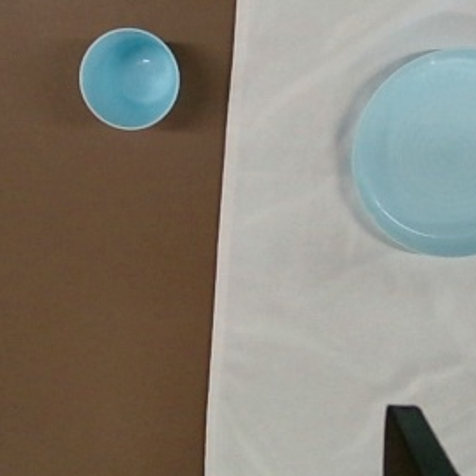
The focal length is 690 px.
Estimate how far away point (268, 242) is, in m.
0.628
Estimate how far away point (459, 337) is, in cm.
64.1
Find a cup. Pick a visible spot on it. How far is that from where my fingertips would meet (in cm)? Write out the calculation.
Where the fingertips would meet: at (183, 443), depth ≈ 16.4 cm
Cup: at (129, 80), depth ≈ 58.8 cm
Ahead = object depth − fingertip depth = 58.8 − 16.4 = 42.4 cm
Right of the fingertips ≈ -7.2 cm
Down from the fingertips ≈ -15.3 cm
Distance = √(ahead² + right² + down²) = √(42.4² + (-7.2)² + (-15.3)²) = 45.6 cm
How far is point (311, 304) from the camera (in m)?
0.639
